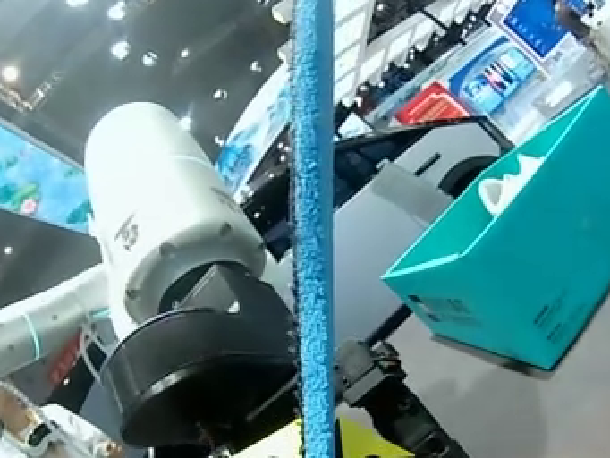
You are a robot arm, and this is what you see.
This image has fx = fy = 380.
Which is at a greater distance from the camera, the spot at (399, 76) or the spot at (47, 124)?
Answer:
The spot at (399, 76)
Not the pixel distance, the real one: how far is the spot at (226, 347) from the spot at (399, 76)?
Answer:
26.0 ft
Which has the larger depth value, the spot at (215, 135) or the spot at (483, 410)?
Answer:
The spot at (215, 135)
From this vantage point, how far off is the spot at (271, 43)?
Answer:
21.2 ft
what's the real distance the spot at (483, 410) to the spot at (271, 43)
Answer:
23.6 ft
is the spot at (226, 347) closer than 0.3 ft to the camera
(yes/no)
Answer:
No
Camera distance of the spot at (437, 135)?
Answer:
9.0 ft
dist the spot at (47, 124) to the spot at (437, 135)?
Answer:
19.1 ft
